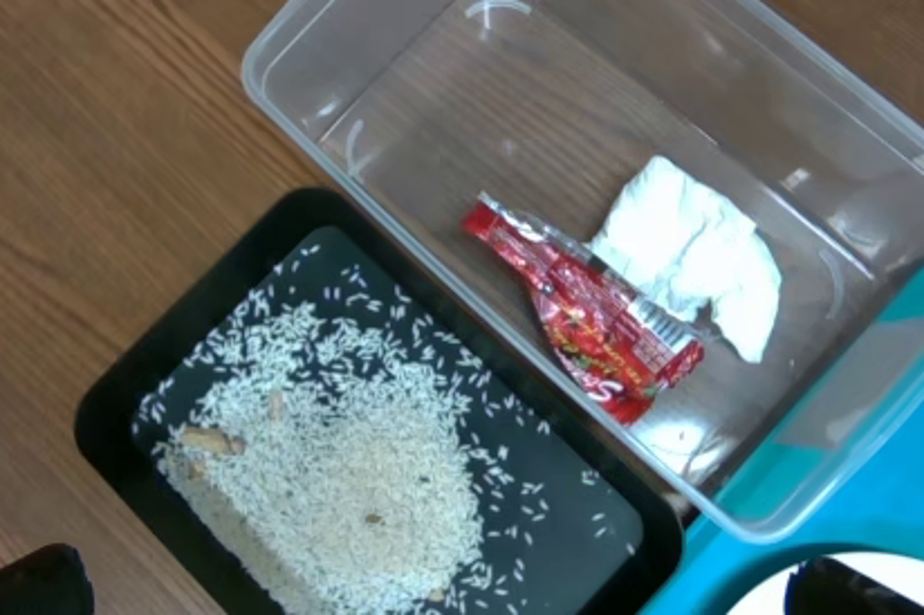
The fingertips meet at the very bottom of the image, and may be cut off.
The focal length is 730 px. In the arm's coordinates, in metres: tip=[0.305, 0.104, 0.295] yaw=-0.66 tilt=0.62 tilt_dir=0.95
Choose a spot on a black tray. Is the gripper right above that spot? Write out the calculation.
Black tray: at (597, 598)
Going straight down, the gripper lands at: (456, 487)
Error right in the picture ≈ 0.074 m
Error up in the picture ≈ -0.056 m
Picture right, in the arm's axes = (cos(yaw), sin(yaw)) = (cos(-0.66), sin(-0.66)) = (0.790, -0.613)
Picture up, in the arm's axes = (-sin(yaw), cos(yaw)) = (0.613, 0.790)
Move = error right × picture right + error up × picture up = 0.074 × (0.790, -0.613) + (-0.056) × (0.613, 0.790) = (0.024, -0.090) m
Goal = tip + move = (0.305, 0.104) + (0.024, -0.090) = (0.329, 0.014) m
Length of the move = √(0.024² + (-0.090)²) = 0.093 m
Lined up (within 0.02 m)? 0.093 ≥ 0.02, so no
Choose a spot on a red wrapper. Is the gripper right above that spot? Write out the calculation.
Red wrapper: at (626, 349)
Going straight down, the gripper lands at: (456, 487)
Error right in the picture ≈ 0.085 m
Error up in the picture ≈ 0.070 m
Picture right, in the arm's axes = (cos(yaw), sin(yaw)) = (cos(-0.66), sin(-0.66)) = (0.790, -0.613)
Picture up, in the arm's axes = (-sin(yaw), cos(yaw)) = (0.613, 0.790)
Move = error right × picture right + error up × picture up = 0.085 × (0.790, -0.613) + 0.070 × (0.613, 0.790) = (0.110, 0.003) m
Goal = tip + move = (0.305, 0.104) + (0.110, 0.003) = (0.415, 0.107) m
Length of the move = √(0.110² + 0.003²) = 0.110 m
Lined up (within 0.02 m)? 0.110 ≥ 0.02, so no
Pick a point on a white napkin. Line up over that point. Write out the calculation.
White napkin: at (676, 241)
Going straight down, the gripper lands at: (456, 487)
Error right in the picture ≈ 0.111 m
Error up in the picture ≈ 0.126 m
Picture right, in the arm's axes = (cos(yaw), sin(yaw)) = (cos(-0.66), sin(-0.66)) = (0.790, -0.613)
Picture up, in the arm's axes = (-sin(yaw), cos(yaw)) = (0.613, 0.790)
Move = error right × picture right + error up × picture up = 0.111 × (0.790, -0.613) + 0.126 × (0.613, 0.790) = (0.165, 0.031) m
Goal = tip + move = (0.305, 0.104) + (0.165, 0.031) = (0.470, 0.135) m
Length of the move = √(0.165² + 0.031²) = 0.168 m
Lined up already (within 0.02 m)? 0.168 ≥ 0.02, so no
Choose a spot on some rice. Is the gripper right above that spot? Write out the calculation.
Rice: at (337, 506)
Going straight down, the gripper lands at: (456, 487)
Error right in the picture ≈ -0.065 m
Error up in the picture ≈ -0.011 m
Picture right, in the arm's axes = (cos(yaw), sin(yaw)) = (cos(-0.66), sin(-0.66)) = (0.790, -0.613)
Picture up, in the arm's axes = (-sin(yaw), cos(yaw)) = (0.613, 0.790)
Move = error right × picture right + error up × picture up = -0.065 × (0.790, -0.613) + (-0.011) × (0.613, 0.790) = (-0.058, 0.031) m
Goal = tip + move = (0.305, 0.104) + (-0.058, 0.031) = (0.247, 0.135) m
Length of the move = √((-0.058)² + 0.031²) = 0.066 m
Lined up (within 0.02 m)? 0.066 ≥ 0.02, so no
